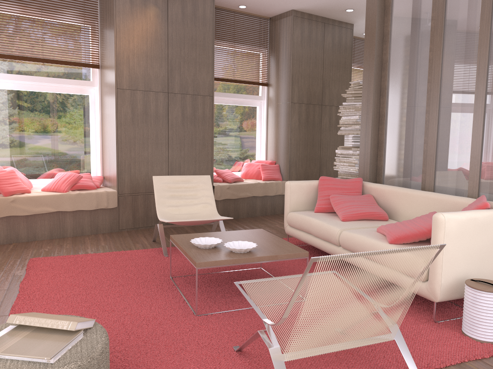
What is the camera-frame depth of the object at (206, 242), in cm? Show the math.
Edges: (190, 241), (222, 241)
True span across the view: about 24.6 cm
Apparent span = 222 - 190 = 32 px
Focal length: about 430 px
Depth = focal length * true span / apparent span = 430 * 24.6 / 32 = 330.6 cm
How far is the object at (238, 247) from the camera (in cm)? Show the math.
Edges: (224, 245), (257, 245)
True span across the view: about 24.5 cm
Apparent span = 257 - 224 = 33 px
Depth = focal length * true span / apparent span = 430 * 24.5 / 33 = 319.2 cm
